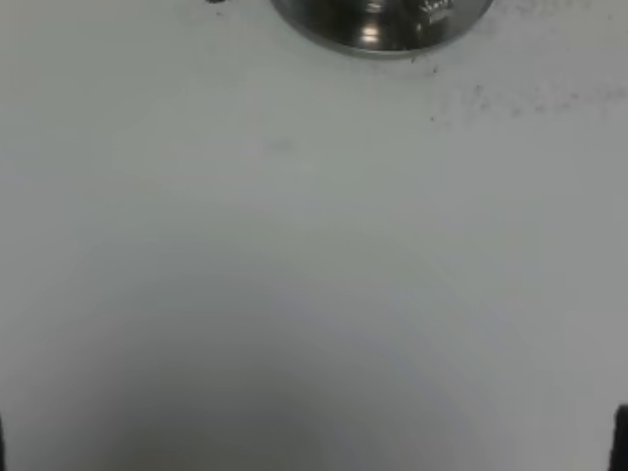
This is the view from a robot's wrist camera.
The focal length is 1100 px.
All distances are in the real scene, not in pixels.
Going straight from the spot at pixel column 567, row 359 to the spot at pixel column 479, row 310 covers 1.2 inches.
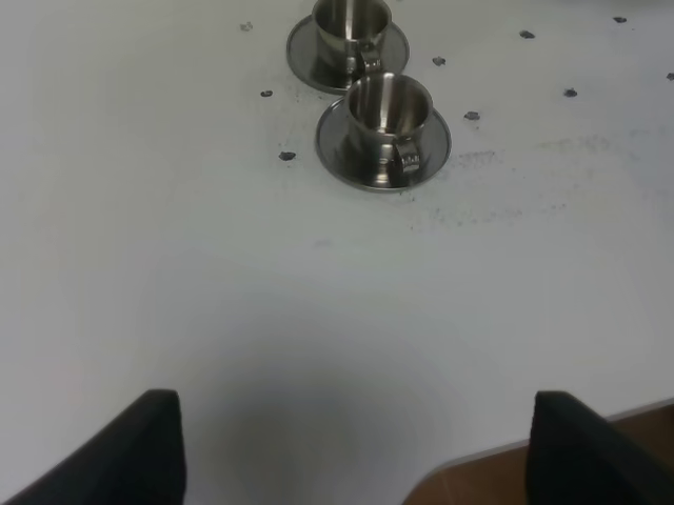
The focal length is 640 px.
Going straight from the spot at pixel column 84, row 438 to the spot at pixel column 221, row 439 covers 2.8 inches.
